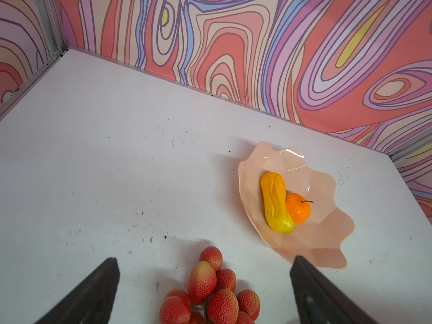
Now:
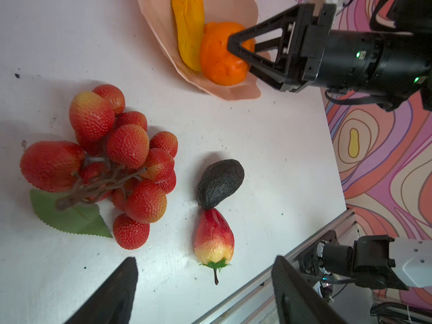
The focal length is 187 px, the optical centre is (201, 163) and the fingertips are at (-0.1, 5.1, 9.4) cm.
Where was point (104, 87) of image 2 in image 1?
[210, 251]
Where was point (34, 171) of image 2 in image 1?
[167, 322]
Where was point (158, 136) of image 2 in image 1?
[243, 295]
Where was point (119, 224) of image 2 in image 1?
out of view
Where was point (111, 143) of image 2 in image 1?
[212, 306]
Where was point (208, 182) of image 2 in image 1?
out of view
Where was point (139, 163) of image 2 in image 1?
out of view
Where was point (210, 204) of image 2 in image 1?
out of view
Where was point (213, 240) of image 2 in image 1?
out of view
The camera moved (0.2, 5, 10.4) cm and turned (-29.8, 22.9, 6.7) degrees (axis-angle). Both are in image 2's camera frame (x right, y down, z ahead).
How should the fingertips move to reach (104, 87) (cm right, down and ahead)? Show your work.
Match in image 1: (210, 251)
Lens distortion: small, but non-square pixels can throw off triangulation
Depth by eye ≈ 20.2 cm
Right of the camera ≈ -10.6 cm
Down from the camera ≈ -7.6 cm
Offset = (right, down, depth) − fingertips = (-10.6, -7.6, 20.2) − (-0.1, 5.1, 9.4) = (-10.5, -12.7, 10.8) cm
Would closing now pinch that exact spot? no
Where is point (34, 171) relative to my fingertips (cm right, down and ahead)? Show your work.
Match in image 1: (167, 322)
Lens distortion: small
Without the rotation = (167, 322) rotated by (29.8, -22.9, -6.7) degrees = (111, 213)
Shift in x = 111 − 34 = 77 px
Pixels from centre = 111 − 201 = -90 px
Depth = (focal length × move right − pixels from centre × move ahead) / shift = (187 × 0.2 − (-90) × 10.4) / 77 = (37.4 − (-936)) / 77 = 973.4 / 77 = 12.6 cm
Right of the camera = (x − centre x) × depth / focal length = (34 − 201) × 12.6 / 187 = -11.3 cm
Down from the camera = (y − centre y) × depth / focal length = (171 − 163) × 12.6 / 187 = 0.5 cm
Offset = (right, down, depth) − fingertips = (-11.3, 0.5, 12.6) − (-0.1, 5.1, 9.4) = (-11.2, -4.6, 3.2) cm
Would closing now pinch that exact spot? no
